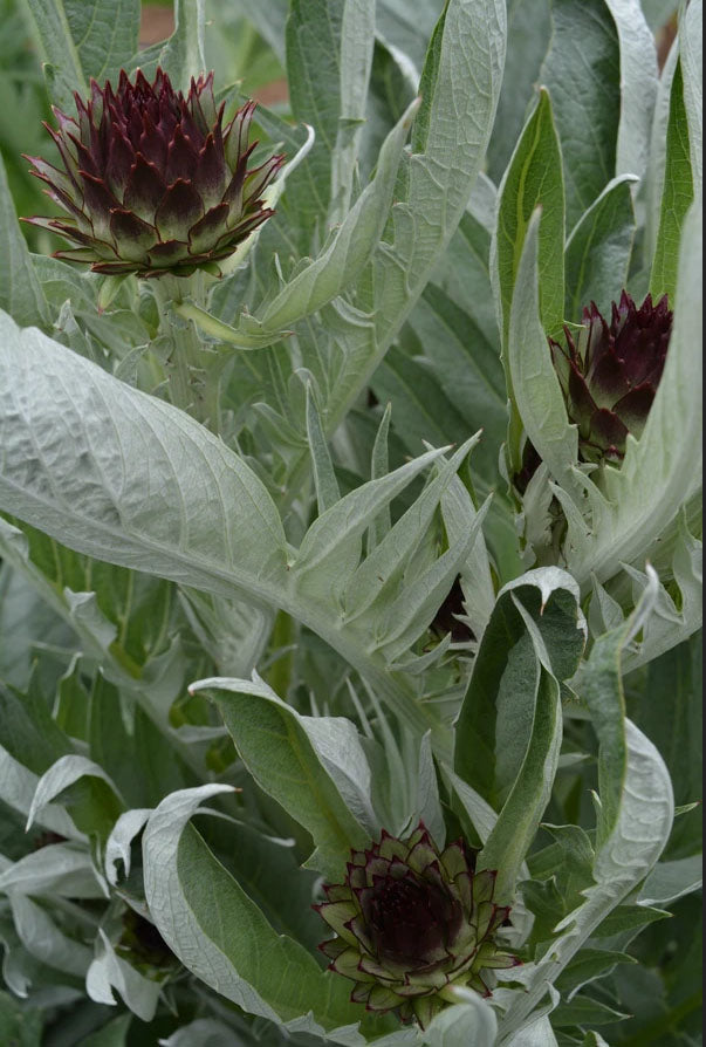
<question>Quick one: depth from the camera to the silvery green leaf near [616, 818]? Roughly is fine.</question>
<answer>Close to 59cm.</answer>
